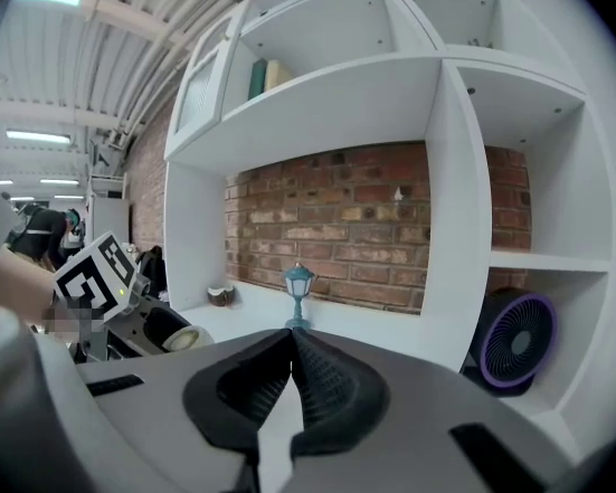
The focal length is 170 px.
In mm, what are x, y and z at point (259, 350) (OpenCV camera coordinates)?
(-23, 52, 74)

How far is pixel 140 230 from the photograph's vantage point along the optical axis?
1448mm

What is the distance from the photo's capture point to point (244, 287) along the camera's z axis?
1.989 ft

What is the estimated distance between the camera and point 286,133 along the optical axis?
1.202ft

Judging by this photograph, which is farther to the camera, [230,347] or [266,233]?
[266,233]

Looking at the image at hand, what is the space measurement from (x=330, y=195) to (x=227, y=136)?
349mm

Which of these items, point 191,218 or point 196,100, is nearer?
point 196,100

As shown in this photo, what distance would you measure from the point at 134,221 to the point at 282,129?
253.7 cm

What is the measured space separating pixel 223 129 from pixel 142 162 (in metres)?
2.325

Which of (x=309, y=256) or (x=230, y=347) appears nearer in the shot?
(x=230, y=347)

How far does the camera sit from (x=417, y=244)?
447mm

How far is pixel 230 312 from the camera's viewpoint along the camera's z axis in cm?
54.4

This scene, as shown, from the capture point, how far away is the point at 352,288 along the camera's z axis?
20.91 inches

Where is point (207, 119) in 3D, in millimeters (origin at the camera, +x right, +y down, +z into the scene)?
(-219, -288, 286)

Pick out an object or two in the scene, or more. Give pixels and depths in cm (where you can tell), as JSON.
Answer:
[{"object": "ribbed industrial ceiling", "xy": [77, 63]}, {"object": "brick back wall", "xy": [366, 226], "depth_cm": 50.4}, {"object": "teal lantern ornament", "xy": [297, 291], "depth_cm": 42.9}]

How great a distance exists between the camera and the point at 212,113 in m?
0.276

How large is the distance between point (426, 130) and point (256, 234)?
653mm

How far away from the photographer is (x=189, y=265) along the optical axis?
52.8cm
